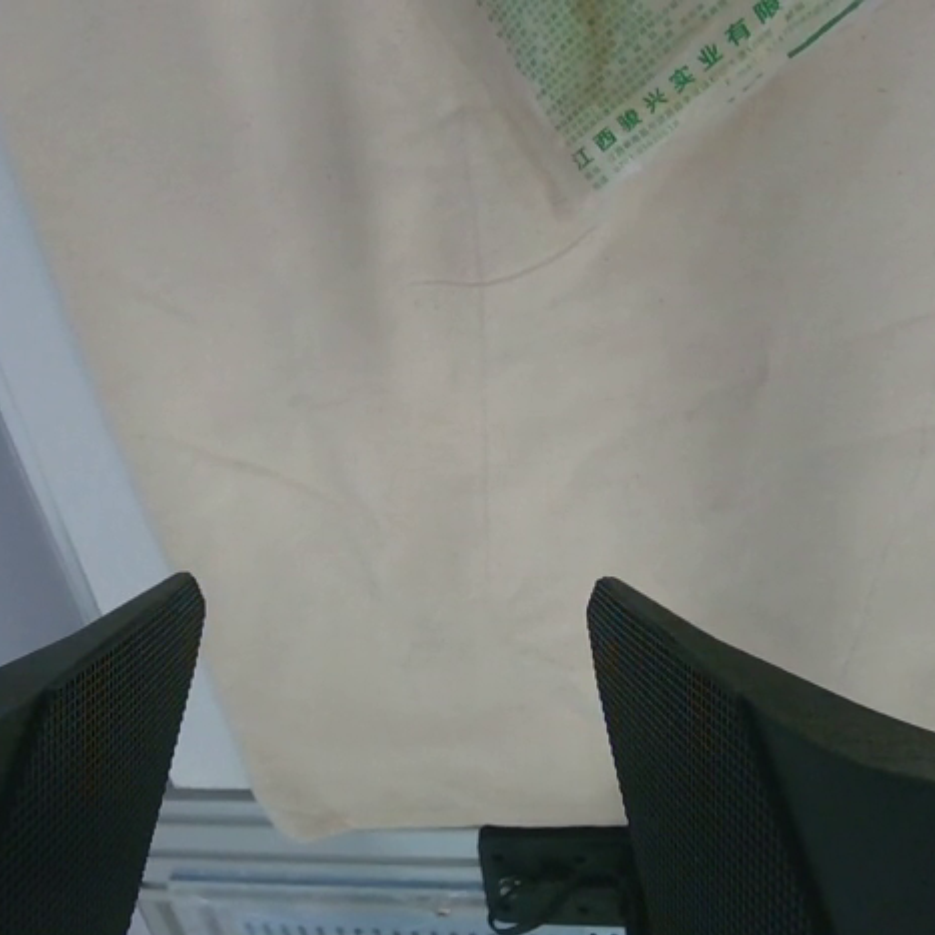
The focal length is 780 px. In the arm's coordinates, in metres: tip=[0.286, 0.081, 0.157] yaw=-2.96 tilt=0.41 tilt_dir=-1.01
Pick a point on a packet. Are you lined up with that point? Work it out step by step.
Packet: pixel (647, 83)
Going straight down, the gripper lands at: (462, 355)
Gap right in the image ≈ 0.047 m
Gap up in the image ≈ 0.087 m
Image right, in the arm's axes = (cos(yaw), sin(yaw)) = (cos(-2.96), sin(-2.96)) = (-0.984, -0.181)
Image up, in the arm's axes = (-sin(yaw), cos(yaw)) = (0.181, -0.984)
Move = gap right · image right + gap up · image up = 0.047 · (-0.984, -0.181) + 0.087 · (0.181, -0.984) = (-0.031, -0.094) m
Target = tip + move = (0.286, 0.081) + (-0.031, -0.094) = (0.255, -0.013) m
Length of the move = √((-0.031)² + (-0.094)²) = 0.099 m
Lined up (within 0.02 m)? 0.099 ≥ 0.02, so no
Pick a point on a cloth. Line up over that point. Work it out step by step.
Cloth: pixel (407, 401)
Going straight down, the gripper lands at: (462, 355)
Gap right in the image ≈ -0.019 m
Gap up in the image ≈ -0.018 m
Image right, in the arm's axes = (cos(yaw), sin(yaw)) = (cos(-2.96), sin(-2.96)) = (-0.984, -0.181)
Image up, in the arm's axes = (-sin(yaw), cos(yaw)) = (0.181, -0.984)
Move = gap right · image right + gap up · image up = -0.019 · (-0.984, -0.181) + (-0.018) · (0.181, -0.984) = (0.015, 0.021) m
Target = tip + move = (0.286, 0.081) + (0.015, 0.021) = (0.301, 0.102) m
Length of the move = √(0.015² + 0.021²) = 0.026 m
Lined up before the move (within 0.02 m)? 0.026 ≥ 0.02, so no
